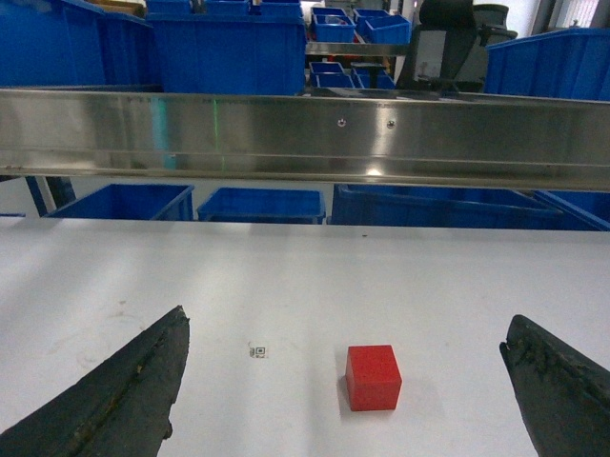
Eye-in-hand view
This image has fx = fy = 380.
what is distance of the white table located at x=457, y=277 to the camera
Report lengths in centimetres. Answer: 45.5
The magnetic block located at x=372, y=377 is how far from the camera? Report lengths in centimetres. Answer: 28.3
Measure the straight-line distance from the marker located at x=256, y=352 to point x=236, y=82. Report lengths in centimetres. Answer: 73.5
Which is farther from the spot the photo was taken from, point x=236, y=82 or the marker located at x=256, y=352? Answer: point x=236, y=82
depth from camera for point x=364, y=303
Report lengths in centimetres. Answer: 40.8
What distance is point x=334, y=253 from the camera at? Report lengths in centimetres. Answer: 48.6
